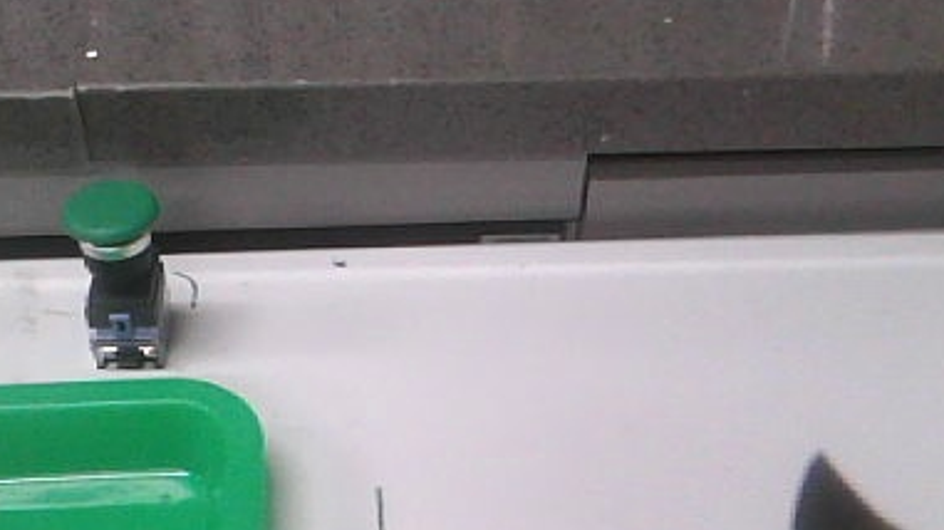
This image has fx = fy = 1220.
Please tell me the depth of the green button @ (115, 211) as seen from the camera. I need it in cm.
48.4 cm

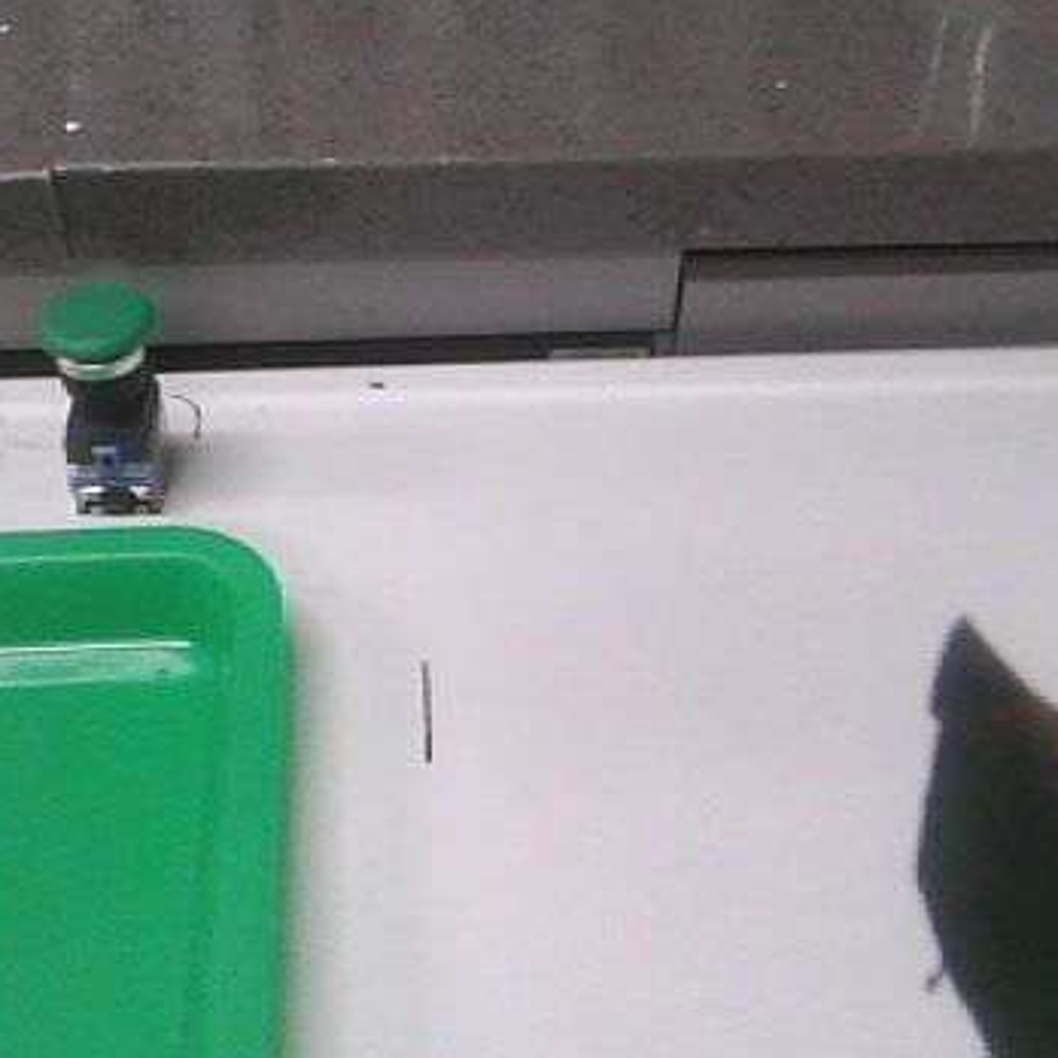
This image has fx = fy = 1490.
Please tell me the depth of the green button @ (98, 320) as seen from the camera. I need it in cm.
48.2 cm

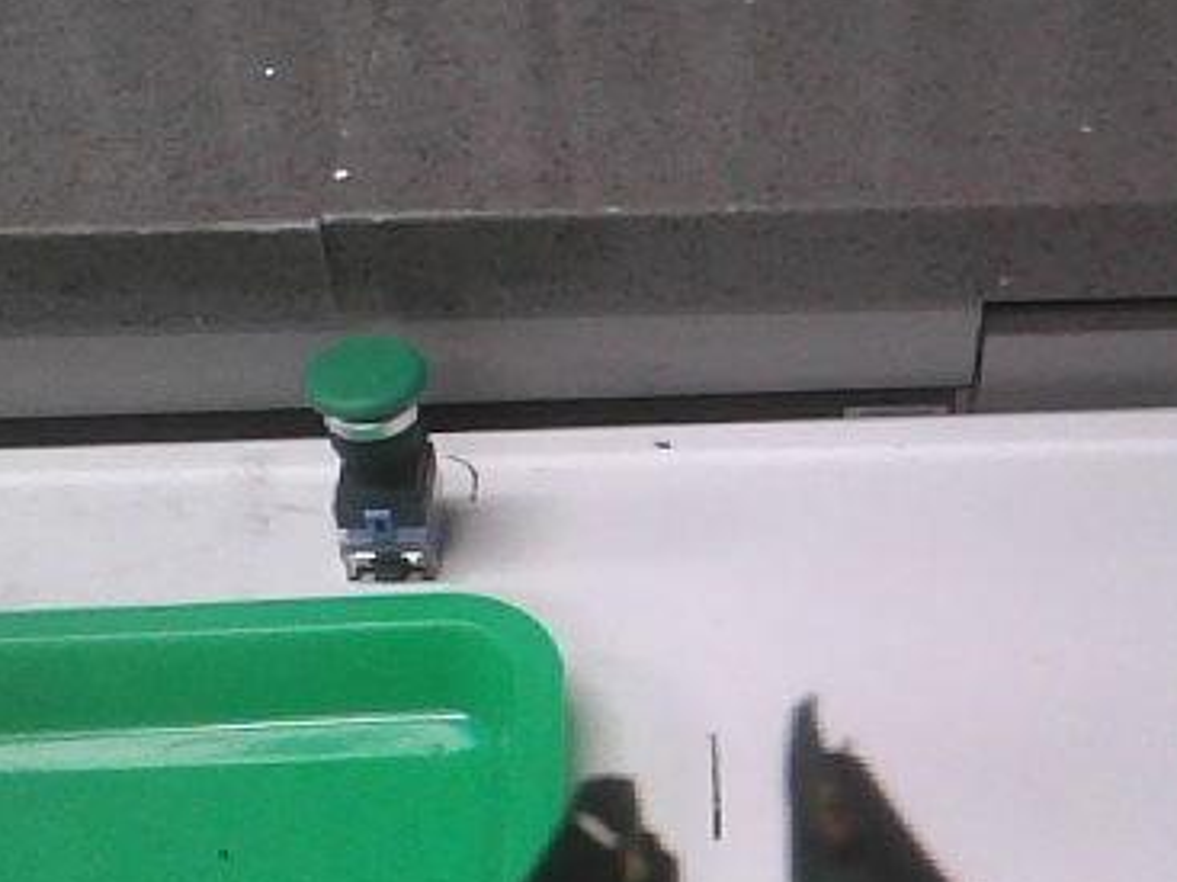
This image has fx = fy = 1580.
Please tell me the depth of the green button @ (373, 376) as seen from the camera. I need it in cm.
48.3 cm

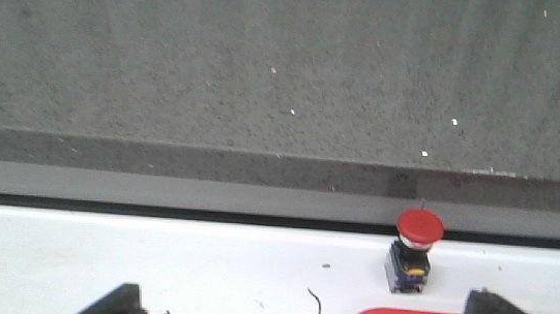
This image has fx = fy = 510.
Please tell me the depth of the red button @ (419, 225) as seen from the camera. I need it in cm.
42.1 cm

